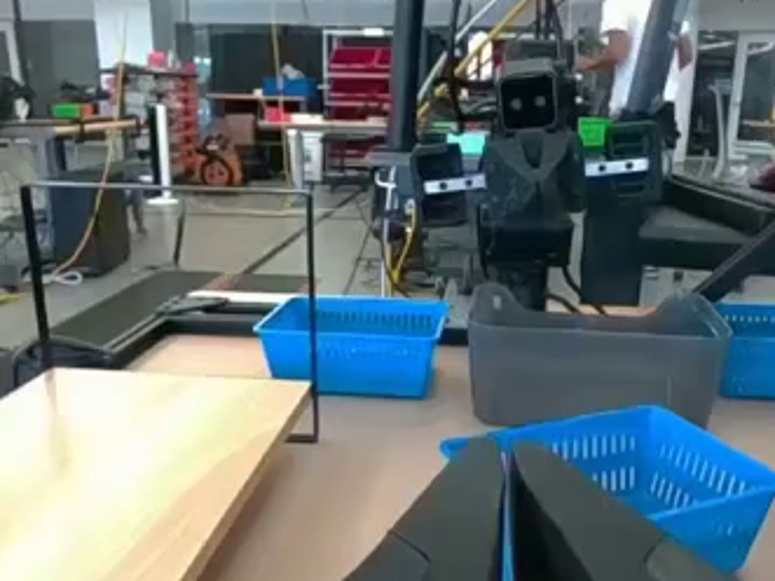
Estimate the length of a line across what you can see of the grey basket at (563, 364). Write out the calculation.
Real size ≈ 18.4 cm
Edge pixels: (469, 354), (724, 354)
Apparent size = 724 − 469 = 255 px
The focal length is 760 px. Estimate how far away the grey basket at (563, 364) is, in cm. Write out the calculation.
Depth = focal length × real size / apparent size = 760 × 18.4 / 255 = 54.8 cm
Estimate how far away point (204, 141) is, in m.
3.598
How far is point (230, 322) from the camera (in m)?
0.744
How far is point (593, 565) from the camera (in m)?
0.068
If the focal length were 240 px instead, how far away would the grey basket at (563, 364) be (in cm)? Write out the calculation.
Depth = focal length × real size / apparent size = 240 × 18.4 / 255 = 17.3 cm
